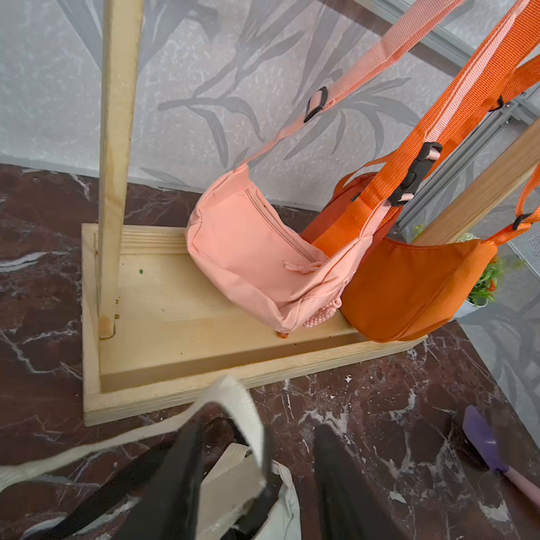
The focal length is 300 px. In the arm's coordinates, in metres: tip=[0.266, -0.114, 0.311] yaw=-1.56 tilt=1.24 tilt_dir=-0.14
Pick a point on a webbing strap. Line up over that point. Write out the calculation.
Webbing strap: at (528, 21)
Where the gripper would land: (142, 525)
Gap right in the picture ≈ 0.214 m
Gap up in the picture ≈ 0.318 m
Picture right, in the arm's axes = (cos(yaw), sin(yaw)) = (cos(-1.56), sin(-1.56)) = (0.011, -1.000)
Picture up, in the arm's axes = (-sin(yaw), cos(yaw)) = (1.000, 0.011)
Move = gap right × picture right + gap up × picture up = 0.214 × (0.011, -1.000) + 0.318 × (1.000, 0.011) = (0.320, -0.211) m
Goal = tip + move = (0.266, -0.114) + (0.320, -0.211) = (0.586, -0.325) m
Distance to move = √(0.320² + (-0.211)²) = 0.383 m
Lined up before the move (within 0.02 m)? 0.383 ≥ 0.02, so no
